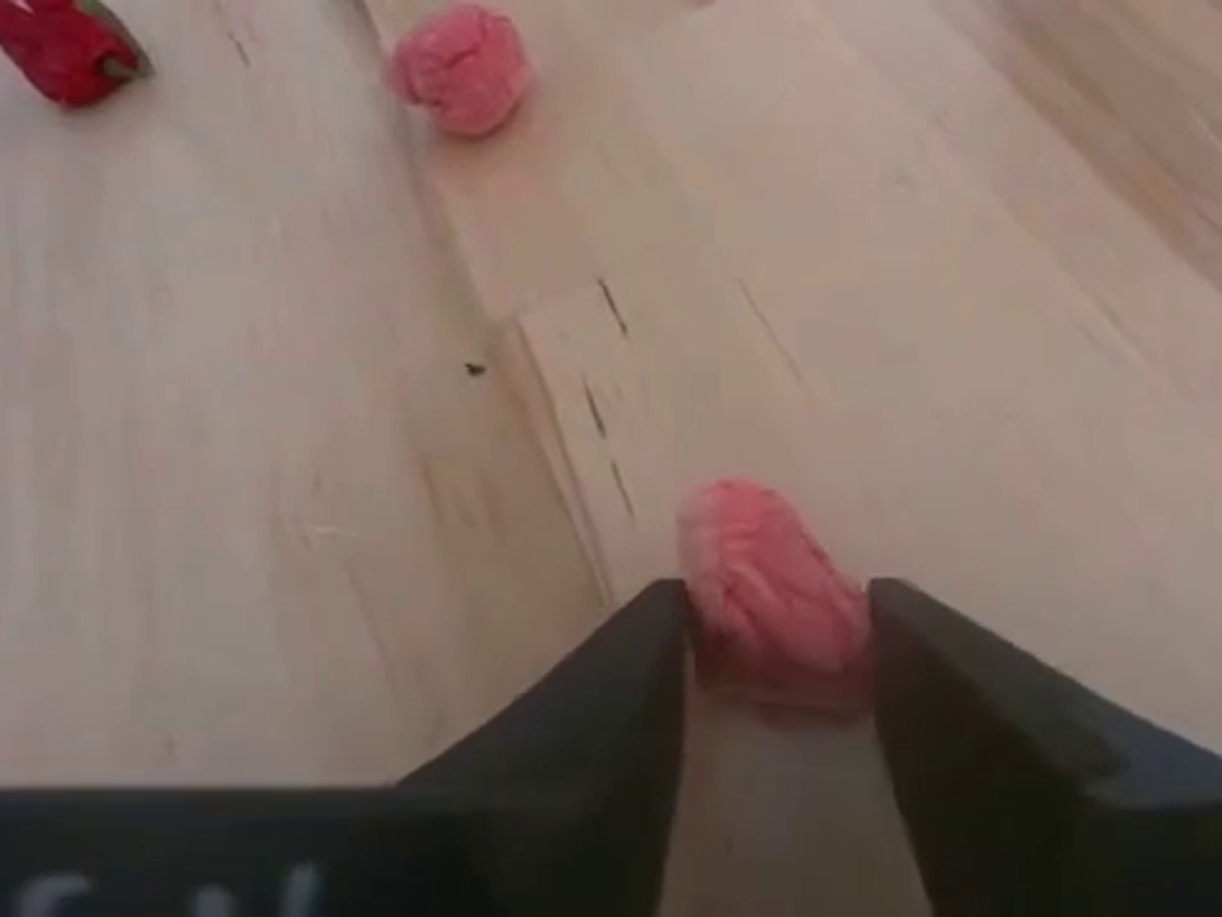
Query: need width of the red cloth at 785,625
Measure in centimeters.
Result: 2 centimeters.
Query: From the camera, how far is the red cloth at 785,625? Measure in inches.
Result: 4 inches.
